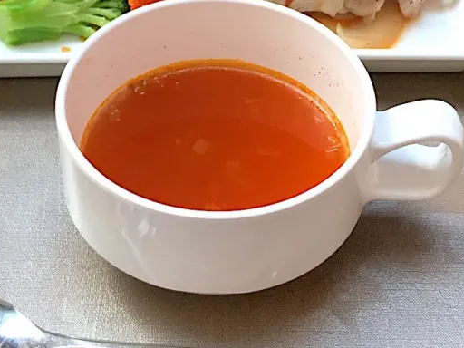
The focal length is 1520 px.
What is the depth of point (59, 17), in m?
0.623
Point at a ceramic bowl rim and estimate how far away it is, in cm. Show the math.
Location: (216, 216)
Edge pixels: (55, 122), (376, 113)
Size in the image = √((376 - 55)² + (122 - 113)²) = 321 px
True size ≈ 10.6 cm
Distance from the camera = focal length · true size / size in the image = 1520 · 10.6 / 321 = 50.2 cm
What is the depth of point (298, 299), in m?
0.533
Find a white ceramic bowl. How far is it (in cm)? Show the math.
Location: (250, 229)
Edge pixels: (59, 146), (459, 149)
Size in the image = √((459 - 59)² + (149 - 146)²) = 400 px
True size ≈ 13.6 cm
Distance from the camera = focal length · true size / size in the image = 1520 · 13.6 / 400 = 51.7 cm
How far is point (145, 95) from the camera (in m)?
0.559
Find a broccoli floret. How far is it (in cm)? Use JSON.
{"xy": [62, 2], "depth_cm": 62.7}
